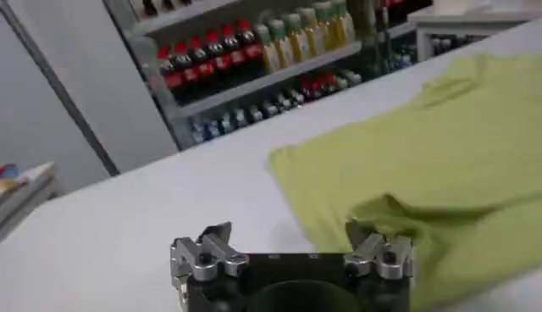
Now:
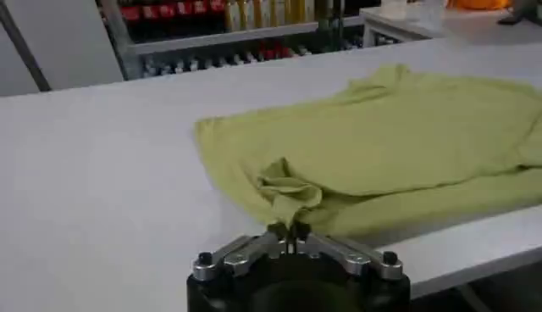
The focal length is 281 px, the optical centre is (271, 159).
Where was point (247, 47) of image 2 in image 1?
[290, 85]
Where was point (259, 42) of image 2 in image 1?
[301, 77]
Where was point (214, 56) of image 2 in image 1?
[258, 101]
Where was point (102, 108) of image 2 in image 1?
[160, 192]
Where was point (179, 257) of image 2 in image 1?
out of view
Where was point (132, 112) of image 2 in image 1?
[192, 192]
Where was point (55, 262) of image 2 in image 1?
out of view
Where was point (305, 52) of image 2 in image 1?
[353, 76]
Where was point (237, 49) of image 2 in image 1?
[280, 89]
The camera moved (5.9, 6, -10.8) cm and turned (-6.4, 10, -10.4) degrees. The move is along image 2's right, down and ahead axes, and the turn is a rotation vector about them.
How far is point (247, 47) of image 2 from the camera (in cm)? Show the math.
In image 1: (290, 85)
Lens distortion: small
Without the rotation = (290, 85) rotated by (6.4, -10, 10.4) degrees = (257, 51)
Shift in x = 257 − 247 = 10 px
Pixels from centre = 257 − 271 = -14 px
Depth = (focal length × move right − pixels from centre × move ahead) / shift = (281 × 5.9 − (-14) × (-10.8)) / 10 = (1657.9 − 151.2) / 10 = 1506.7 / 10 = 150.7 cm
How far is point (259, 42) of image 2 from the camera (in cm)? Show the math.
In image 1: (301, 77)
Lens distortion: small
Without the rotation = (301, 77) rotated by (6.4, -10, 10.4) degrees = (270, 45)
Shift in x = 270 − 259 = 11 px
Pixels from centre = 270 − 271 = -1 px
Depth = (focal length × move right − pixels from centre × move ahead) / shift = (281 × 5.9 − (-1) × (-10.8)) / 11 = (1657.9 − 10.8) / 11 = 1647.1 / 11 = 149.7 cm
